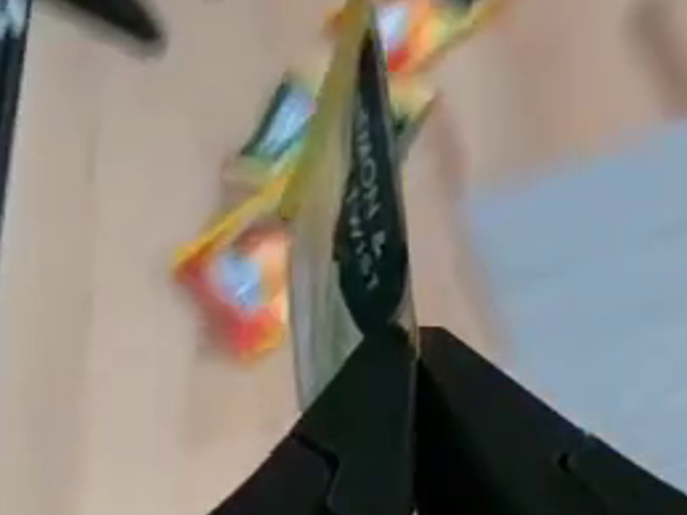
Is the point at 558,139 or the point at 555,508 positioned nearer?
the point at 555,508

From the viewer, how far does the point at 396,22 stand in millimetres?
424

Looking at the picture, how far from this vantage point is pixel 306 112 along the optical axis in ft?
1.323

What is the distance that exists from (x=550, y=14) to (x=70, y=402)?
27.9cm

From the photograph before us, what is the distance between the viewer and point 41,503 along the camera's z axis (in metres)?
0.344

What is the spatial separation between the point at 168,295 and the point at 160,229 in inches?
1.47

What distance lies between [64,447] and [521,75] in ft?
0.835

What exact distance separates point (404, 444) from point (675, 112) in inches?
12.76

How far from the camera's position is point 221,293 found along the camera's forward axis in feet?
1.202

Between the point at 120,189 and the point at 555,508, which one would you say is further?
the point at 120,189

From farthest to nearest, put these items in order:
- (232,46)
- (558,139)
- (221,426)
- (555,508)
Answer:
(232,46) > (558,139) > (221,426) > (555,508)

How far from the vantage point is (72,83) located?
18.43 inches

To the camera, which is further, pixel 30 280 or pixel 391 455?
pixel 30 280

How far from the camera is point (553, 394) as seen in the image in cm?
31.3

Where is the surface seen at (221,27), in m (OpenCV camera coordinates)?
(-0.066, -0.124, 0.459)

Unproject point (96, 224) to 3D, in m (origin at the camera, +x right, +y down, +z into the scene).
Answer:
(-0.118, -0.016, 0.412)

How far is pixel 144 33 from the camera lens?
251mm

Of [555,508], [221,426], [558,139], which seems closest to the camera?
[555,508]

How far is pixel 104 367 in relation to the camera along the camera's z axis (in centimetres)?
36.9

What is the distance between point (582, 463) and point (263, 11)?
0.420 m

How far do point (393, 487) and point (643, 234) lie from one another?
0.292 metres

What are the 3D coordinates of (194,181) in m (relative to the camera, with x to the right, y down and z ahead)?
(-0.071, -0.036, 0.409)

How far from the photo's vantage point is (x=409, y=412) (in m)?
0.080
